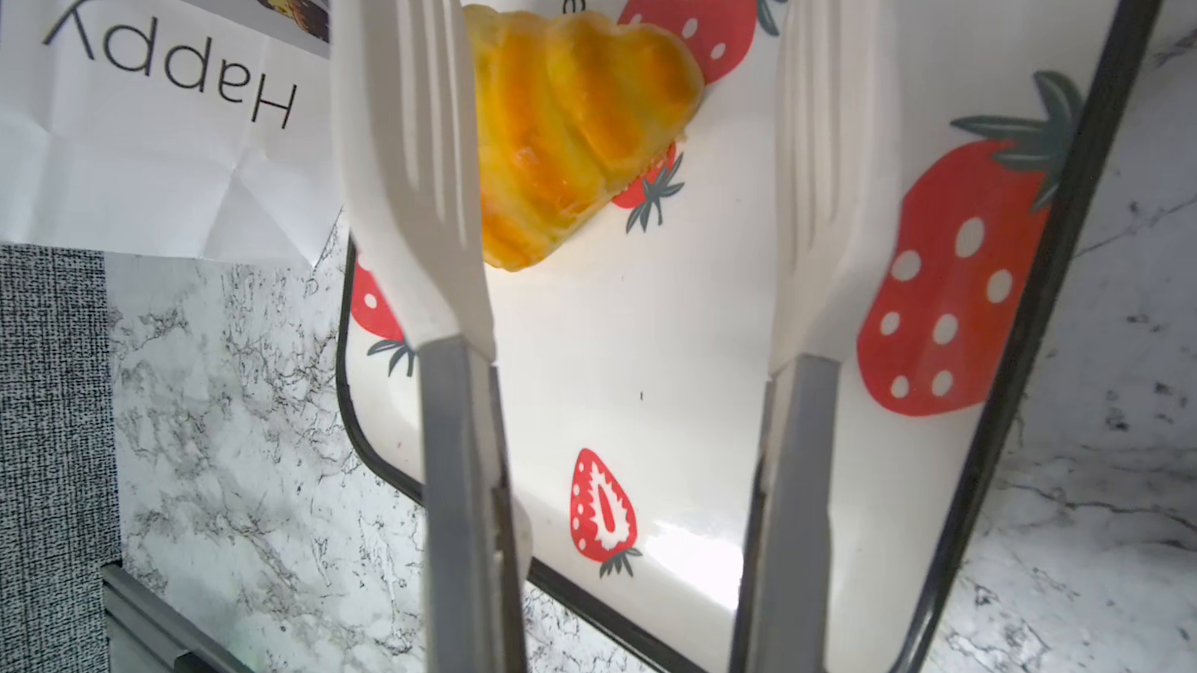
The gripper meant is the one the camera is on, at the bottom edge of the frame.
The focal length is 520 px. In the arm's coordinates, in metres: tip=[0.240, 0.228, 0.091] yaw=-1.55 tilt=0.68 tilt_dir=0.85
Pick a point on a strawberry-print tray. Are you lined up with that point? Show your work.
Strawberry-print tray: pixel (636, 323)
Going straight down, the gripper lands at: (789, 529)
Gap right in the picture ≈ -0.054 m
Gap up in the picture ≈ 0.061 m
Picture right, in the arm's axes = (cos(yaw), sin(yaw)) = (cos(-1.55), sin(-1.55)) = (0.021, -1.000)
Picture up, in the arm's axes = (-sin(yaw), cos(yaw)) = (1.000, 0.021)
Move = gap right × picture right + gap up × picture up = -0.054 × (0.021, -1.000) + 0.061 × (1.000, 0.021) = (0.060, 0.055) m
New position = tip + move = (0.240, 0.228) + (0.060, 0.055) = (0.300, 0.283) m
Length of the move = √(0.060² + 0.055²) = 0.081 m
Lined up (within 0.02 m)? 0.081 ≥ 0.02, so no
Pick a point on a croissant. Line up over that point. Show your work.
Croissant: pixel (590, 90)
Going straight down, the gripper lands at: (789, 529)
Gap right in the picture ≈ -0.047 m
Gap up in the picture ≈ 0.123 m
Picture right, in the arm's axes = (cos(yaw), sin(yaw)) = (cos(-1.55), sin(-1.55)) = (0.021, -1.000)
Picture up, in the arm's axes = (-sin(yaw), cos(yaw)) = (1.000, 0.021)
Move = gap right × picture right + gap up × picture up = -0.047 × (0.021, -1.000) + 0.123 × (1.000, 0.021) = (0.122, 0.050) m
New position = tip + move = (0.240, 0.228) + (0.122, 0.050) = (0.362, 0.278) m
Length of the move = √(0.122² + 0.050²) = 0.132 m
Lined up before the move (within 0.02 m)? 0.132 ≥ 0.02, so no
